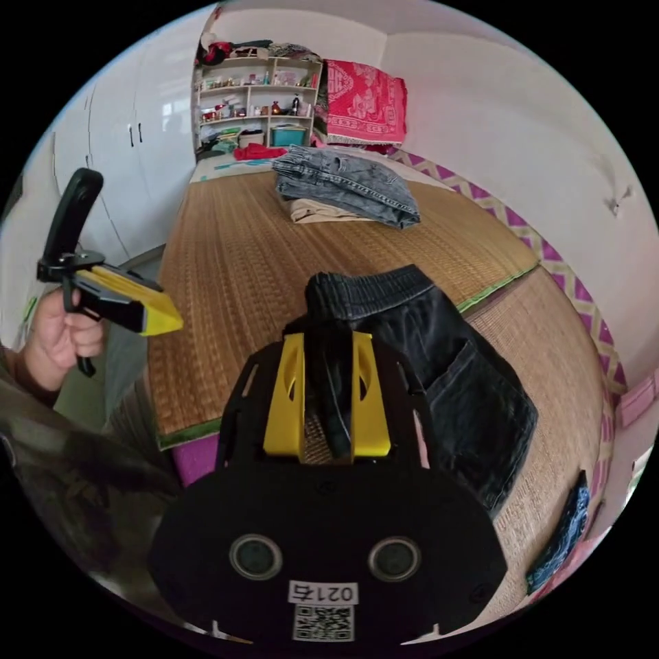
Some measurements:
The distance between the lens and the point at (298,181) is 604 mm.
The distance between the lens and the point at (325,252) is 611 mm.
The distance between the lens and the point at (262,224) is 674 mm.
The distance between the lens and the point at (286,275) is 535 mm.
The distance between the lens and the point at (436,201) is 1317 mm.
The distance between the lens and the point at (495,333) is 579 mm.
